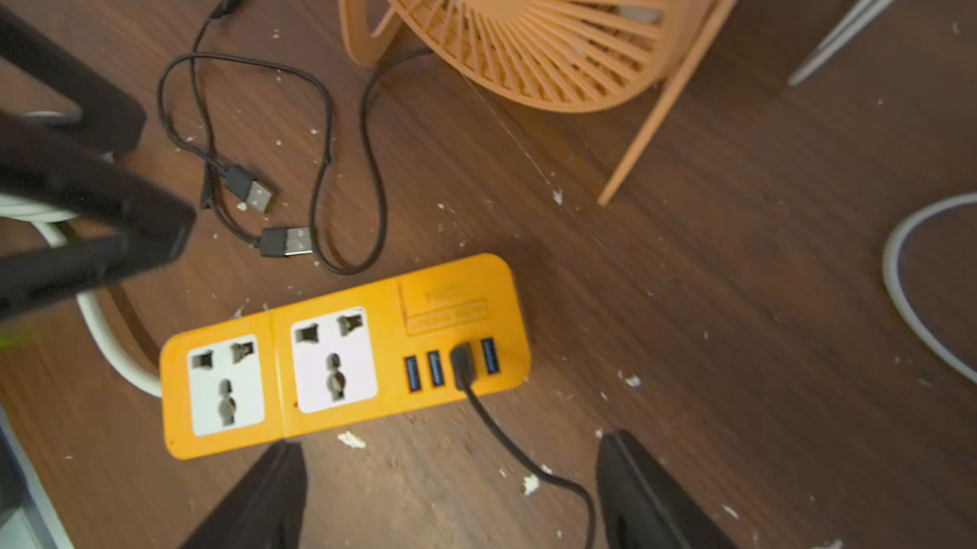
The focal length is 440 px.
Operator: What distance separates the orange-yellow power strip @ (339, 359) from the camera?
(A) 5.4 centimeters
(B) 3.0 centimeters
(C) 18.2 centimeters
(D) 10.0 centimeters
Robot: C
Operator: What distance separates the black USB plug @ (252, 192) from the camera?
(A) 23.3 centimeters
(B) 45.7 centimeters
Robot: A
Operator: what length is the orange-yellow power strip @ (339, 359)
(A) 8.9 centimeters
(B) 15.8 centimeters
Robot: B
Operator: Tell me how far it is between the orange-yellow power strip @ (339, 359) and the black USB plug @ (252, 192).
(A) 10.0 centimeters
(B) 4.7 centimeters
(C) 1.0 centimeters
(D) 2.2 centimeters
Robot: A
